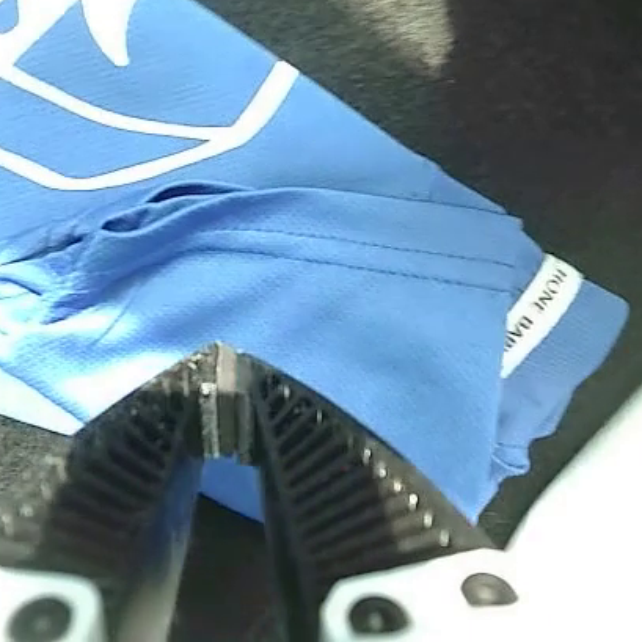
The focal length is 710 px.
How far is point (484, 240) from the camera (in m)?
0.19
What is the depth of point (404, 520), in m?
0.09
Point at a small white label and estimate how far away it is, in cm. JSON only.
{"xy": [543, 314], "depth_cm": 18.7}
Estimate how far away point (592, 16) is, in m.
0.19
